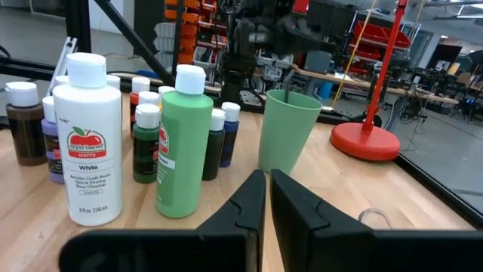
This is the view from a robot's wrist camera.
To keep the green cup located at (289,117) from colliding with the larger green bottle located at (186,104), which sideways direction in the image should it not be moved, right or left?
=> Left.
Pushing the larger green bottle located at (186,104) in a straight line until it touches the green cup located at (289,117): which way does the larger green bottle located at (186,104) travel in the camera's view, right or left?
=> Right.
